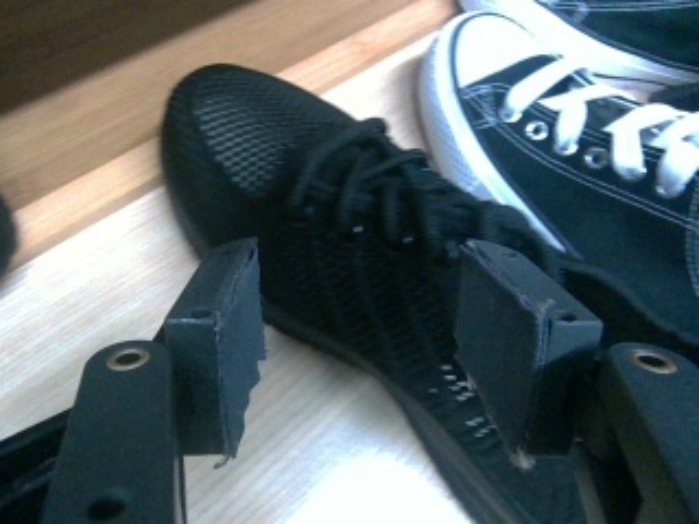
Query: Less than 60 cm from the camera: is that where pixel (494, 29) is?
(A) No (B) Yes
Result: B
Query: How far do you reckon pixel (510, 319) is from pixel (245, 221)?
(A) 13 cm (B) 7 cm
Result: A
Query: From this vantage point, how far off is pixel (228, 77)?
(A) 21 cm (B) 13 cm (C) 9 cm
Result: A
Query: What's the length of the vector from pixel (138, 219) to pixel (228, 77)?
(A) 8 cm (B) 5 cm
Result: A
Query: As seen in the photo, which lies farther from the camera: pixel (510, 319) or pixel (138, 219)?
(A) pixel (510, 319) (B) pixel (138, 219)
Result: B
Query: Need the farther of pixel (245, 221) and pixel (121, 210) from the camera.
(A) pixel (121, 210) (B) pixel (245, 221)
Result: A
